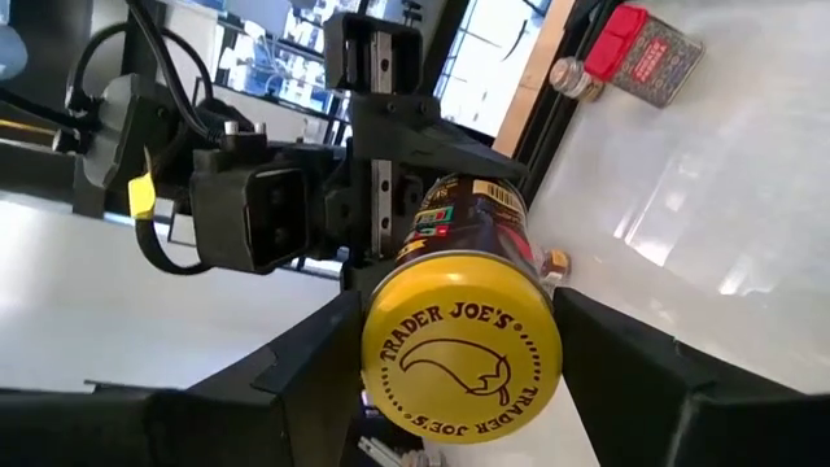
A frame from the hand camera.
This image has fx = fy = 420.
What's the actual width across the yellow lid seen at <462, 344>? No need to be exact.
Answer: 4 cm.
Is the red boxy tin seen at <643, 57> or is the yellow lid seen at <462, 344> the farther one from the camera?
Answer: The red boxy tin.
